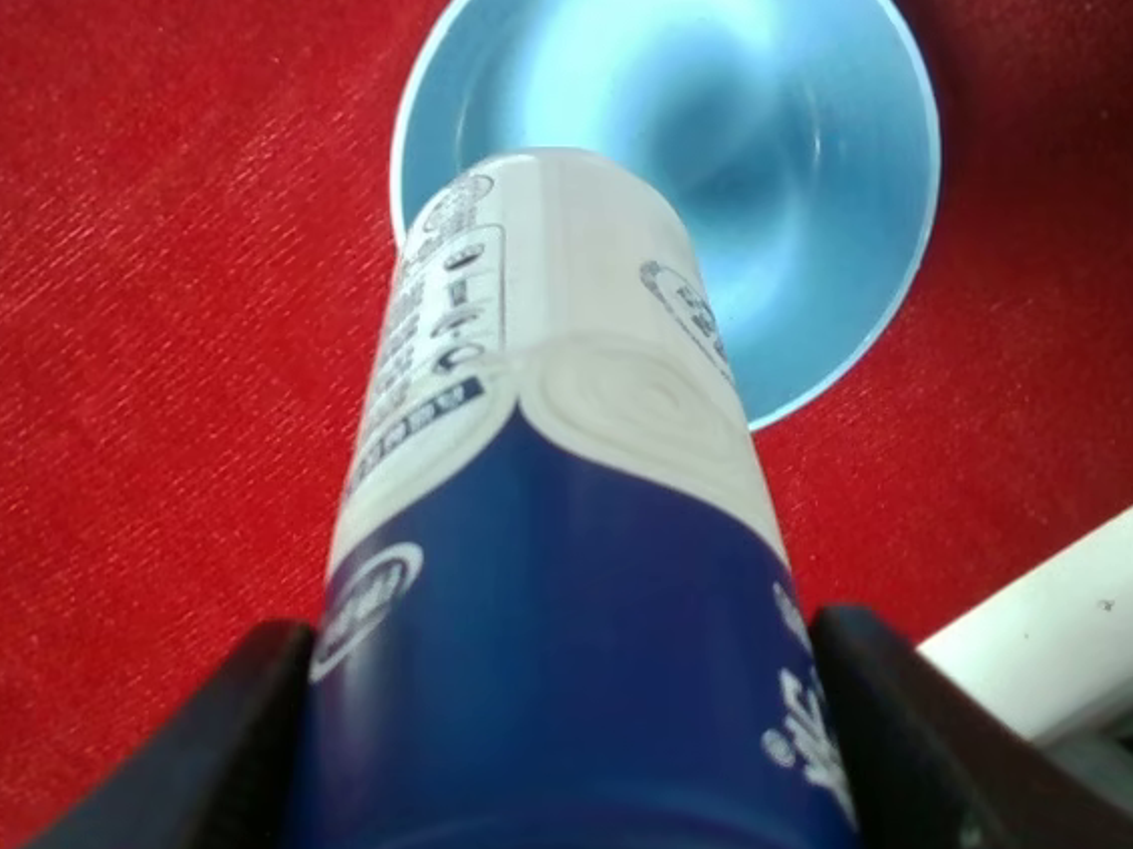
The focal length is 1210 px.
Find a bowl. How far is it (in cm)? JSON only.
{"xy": [708, 45], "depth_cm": 29.7}
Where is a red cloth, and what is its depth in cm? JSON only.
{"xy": [137, 119], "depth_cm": 29.7}
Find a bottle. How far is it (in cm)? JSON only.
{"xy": [561, 671], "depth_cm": 8.6}
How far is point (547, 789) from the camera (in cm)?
7.8
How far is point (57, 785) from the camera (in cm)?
35.2
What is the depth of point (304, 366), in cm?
31.9
